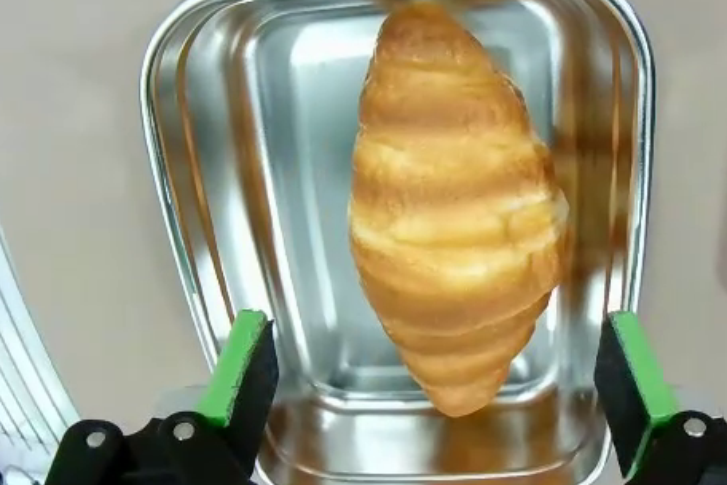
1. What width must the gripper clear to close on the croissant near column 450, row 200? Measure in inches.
2.5 in
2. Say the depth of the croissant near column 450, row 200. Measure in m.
0.156 m
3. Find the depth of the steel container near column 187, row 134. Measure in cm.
15.0 cm
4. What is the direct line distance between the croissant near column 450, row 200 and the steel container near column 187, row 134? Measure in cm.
7.5 cm
